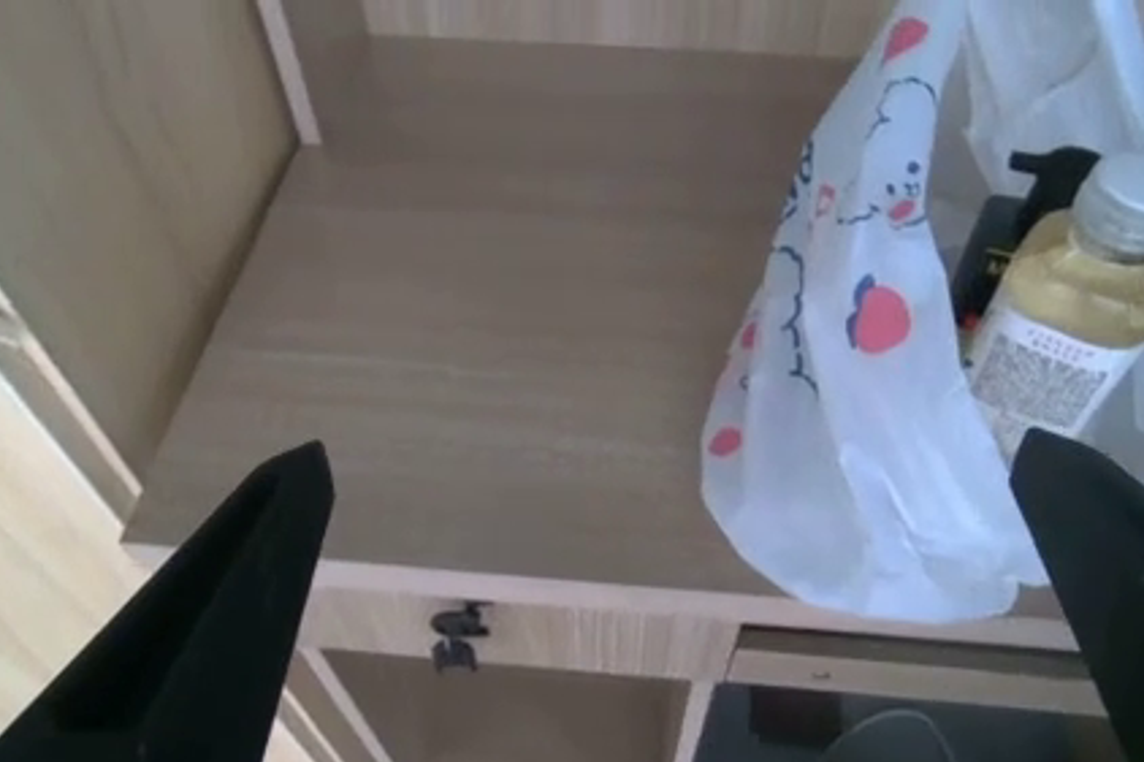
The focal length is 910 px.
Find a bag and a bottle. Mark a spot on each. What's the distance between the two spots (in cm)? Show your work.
Bag: at (852, 470), depth ≈ 37.0 cm
Bottle: at (1077, 313), depth ≈ 36.1 cm
Difference in the image plane ≈ 10.9 cm
Depth difference = 37.0 − 36.1 = 0.9 cm
Straight-line distance = √(difference in the image plane² + depth difference²) = √(10.9² + 0.9²) = 10.9 cm
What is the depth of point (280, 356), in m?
0.524
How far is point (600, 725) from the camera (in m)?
1.020
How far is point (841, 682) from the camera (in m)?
0.557
